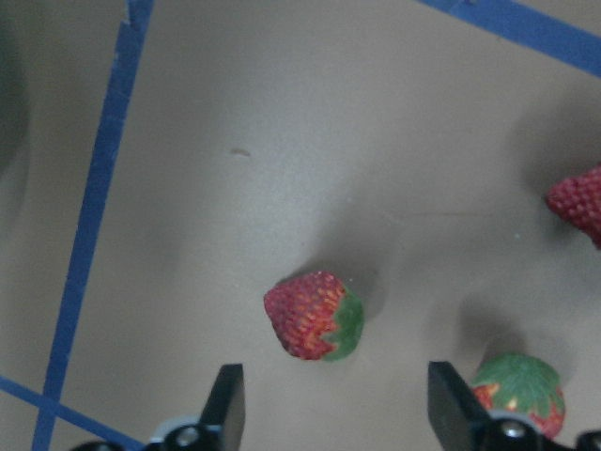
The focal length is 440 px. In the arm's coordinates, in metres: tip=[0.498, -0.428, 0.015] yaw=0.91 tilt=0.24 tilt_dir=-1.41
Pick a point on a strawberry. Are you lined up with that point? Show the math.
Strawberry: at (315, 315)
Where the gripper would land: (340, 353)
Gap right in the picture ≈ -0.006 m
Gap up in the picture ≈ 0.031 m
Picture right, in the arm's axes = (cos(yaw), sin(yaw)) = (cos(0.91), sin(0.91)) = (0.614, 0.790)
Picture up, in the arm's axes = (-sin(yaw), cos(yaw)) = (-0.790, 0.614)
Move = gap right × picture right + gap up × picture up = -0.006 × (0.614, 0.790) + 0.031 × (-0.790, 0.614) = (-0.028, 0.014) m
Goal = tip + move = (0.498, -0.428) + (-0.028, 0.014) = (0.470, -0.414) m
Distance to move = √((-0.028)² + 0.014²) = 0.031 m
Lined up (within 0.02 m)? 0.031 ≥ 0.02, so no
